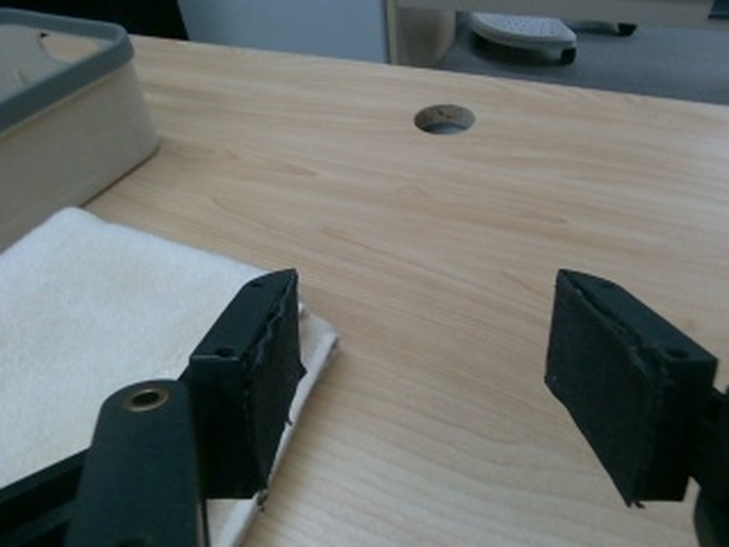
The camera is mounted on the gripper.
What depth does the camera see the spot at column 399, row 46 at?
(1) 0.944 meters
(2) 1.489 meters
2
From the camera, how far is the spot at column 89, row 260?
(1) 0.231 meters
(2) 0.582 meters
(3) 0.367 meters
1
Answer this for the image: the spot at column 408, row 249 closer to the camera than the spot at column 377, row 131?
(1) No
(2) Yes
2
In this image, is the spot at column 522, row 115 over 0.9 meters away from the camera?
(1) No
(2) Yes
1
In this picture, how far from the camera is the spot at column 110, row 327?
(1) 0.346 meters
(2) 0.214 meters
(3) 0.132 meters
2
